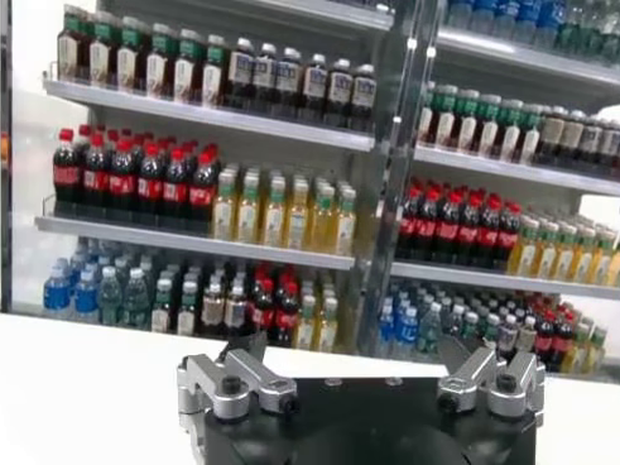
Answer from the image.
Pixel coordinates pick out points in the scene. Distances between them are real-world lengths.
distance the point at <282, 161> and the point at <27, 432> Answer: 1.21 m.
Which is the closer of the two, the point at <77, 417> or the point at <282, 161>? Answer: The point at <77, 417>.
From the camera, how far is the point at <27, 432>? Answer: 0.36 m.
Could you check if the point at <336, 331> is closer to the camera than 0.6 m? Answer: No.
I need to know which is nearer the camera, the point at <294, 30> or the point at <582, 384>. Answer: The point at <582, 384>.
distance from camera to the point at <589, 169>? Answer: 1.34 m.
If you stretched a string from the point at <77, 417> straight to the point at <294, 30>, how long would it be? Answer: 1.26 m.
